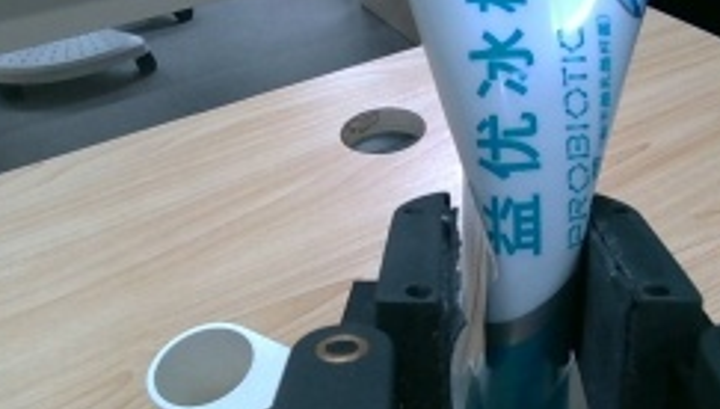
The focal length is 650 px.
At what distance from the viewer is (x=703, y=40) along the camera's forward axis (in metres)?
0.416

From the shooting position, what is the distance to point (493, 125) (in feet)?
0.257

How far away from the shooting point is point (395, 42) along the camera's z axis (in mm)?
1790

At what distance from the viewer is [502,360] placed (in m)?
0.088

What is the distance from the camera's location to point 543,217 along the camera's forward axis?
3.22 inches

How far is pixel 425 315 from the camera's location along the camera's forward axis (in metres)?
0.076

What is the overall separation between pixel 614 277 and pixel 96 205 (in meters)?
0.323

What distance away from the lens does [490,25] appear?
0.244 ft

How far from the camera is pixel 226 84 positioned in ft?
5.625

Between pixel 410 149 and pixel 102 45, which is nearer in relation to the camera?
pixel 410 149

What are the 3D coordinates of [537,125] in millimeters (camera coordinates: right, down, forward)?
(22, -10, 78)

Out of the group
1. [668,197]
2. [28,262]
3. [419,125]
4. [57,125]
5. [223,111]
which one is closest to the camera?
[668,197]

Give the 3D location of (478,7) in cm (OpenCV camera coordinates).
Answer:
(1.4, -2.3, 7.4)

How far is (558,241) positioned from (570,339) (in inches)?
0.67

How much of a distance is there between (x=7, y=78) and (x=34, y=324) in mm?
1646

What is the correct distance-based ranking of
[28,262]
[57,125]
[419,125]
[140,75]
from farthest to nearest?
[140,75]
[57,125]
[419,125]
[28,262]

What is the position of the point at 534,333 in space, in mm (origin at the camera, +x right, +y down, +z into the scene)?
(24, 18, 87)

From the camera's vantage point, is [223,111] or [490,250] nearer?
[490,250]

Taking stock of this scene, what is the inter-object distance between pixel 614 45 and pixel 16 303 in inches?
11.68

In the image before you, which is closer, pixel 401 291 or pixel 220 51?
pixel 401 291

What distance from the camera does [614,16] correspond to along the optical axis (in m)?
0.075

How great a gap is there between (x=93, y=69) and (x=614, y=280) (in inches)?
71.90

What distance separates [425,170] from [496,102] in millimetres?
264
